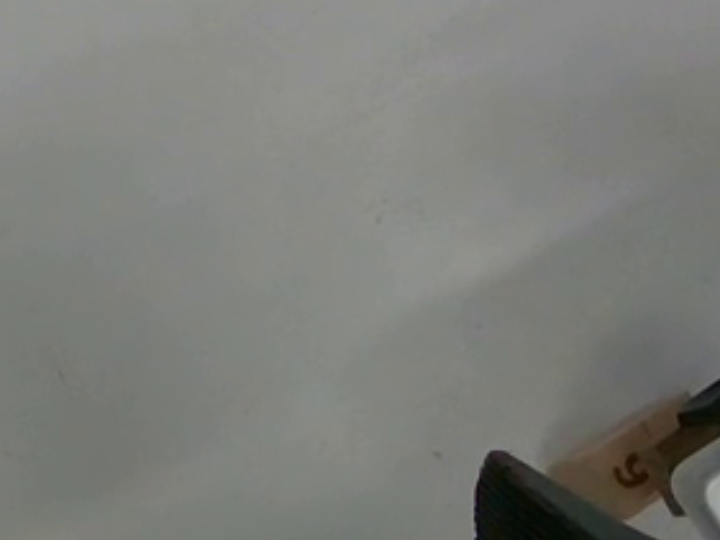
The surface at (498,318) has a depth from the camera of 47.3 centimeters.
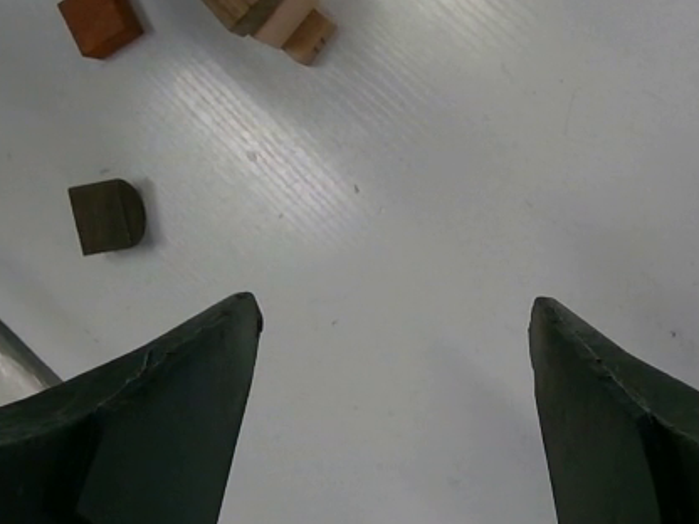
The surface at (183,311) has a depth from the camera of 35.9 centimeters.
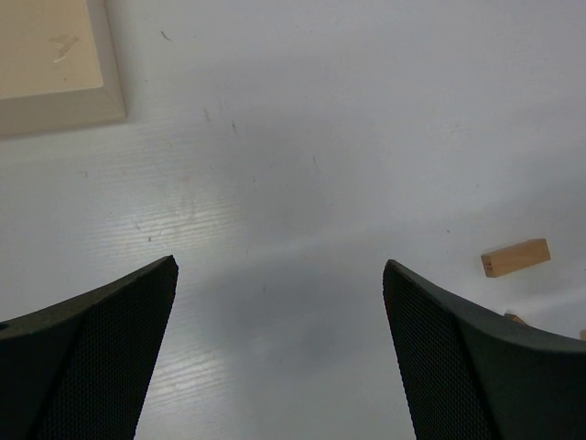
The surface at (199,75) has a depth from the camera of 34.6 centimeters.
